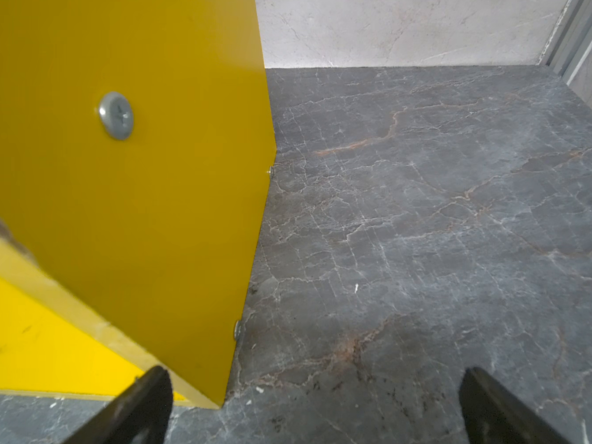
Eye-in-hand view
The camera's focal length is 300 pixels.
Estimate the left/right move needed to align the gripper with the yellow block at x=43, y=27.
Left 2 inches.
